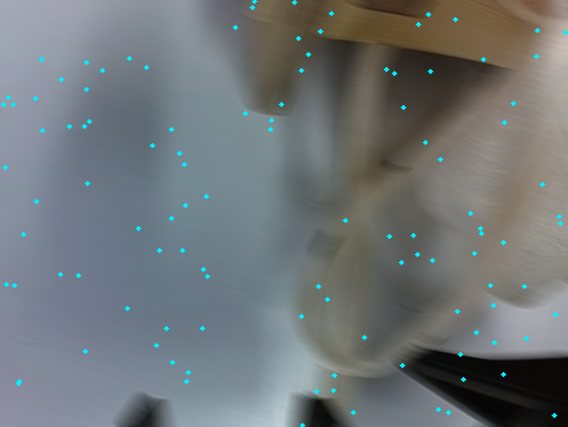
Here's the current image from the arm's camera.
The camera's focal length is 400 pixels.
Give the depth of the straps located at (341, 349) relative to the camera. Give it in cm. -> 16.5
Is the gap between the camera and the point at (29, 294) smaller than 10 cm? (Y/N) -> N
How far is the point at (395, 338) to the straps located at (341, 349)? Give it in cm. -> 2.7
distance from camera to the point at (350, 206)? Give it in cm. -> 17.4
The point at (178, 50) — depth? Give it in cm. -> 16.7
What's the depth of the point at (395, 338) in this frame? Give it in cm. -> 17.1
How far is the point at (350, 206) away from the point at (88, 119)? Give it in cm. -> 12.2
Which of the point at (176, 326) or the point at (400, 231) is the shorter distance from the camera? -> point at (176, 326)
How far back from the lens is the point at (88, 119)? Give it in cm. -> 15.5
